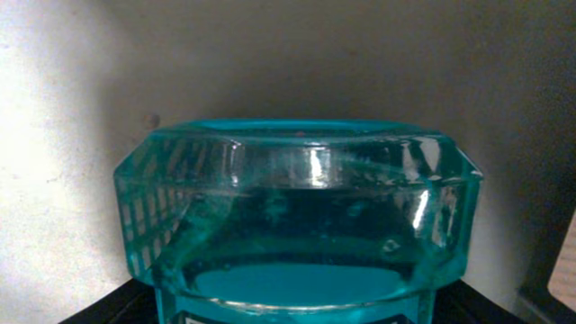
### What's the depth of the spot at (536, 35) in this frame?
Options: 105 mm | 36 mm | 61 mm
105 mm

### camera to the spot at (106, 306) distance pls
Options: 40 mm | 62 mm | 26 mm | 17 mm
62 mm

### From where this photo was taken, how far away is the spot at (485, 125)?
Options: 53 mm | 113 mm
113 mm

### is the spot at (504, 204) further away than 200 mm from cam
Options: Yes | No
No

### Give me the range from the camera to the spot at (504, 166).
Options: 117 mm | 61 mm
117 mm

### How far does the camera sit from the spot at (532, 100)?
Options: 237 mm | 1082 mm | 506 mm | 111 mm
111 mm

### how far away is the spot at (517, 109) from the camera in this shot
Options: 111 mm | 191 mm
111 mm

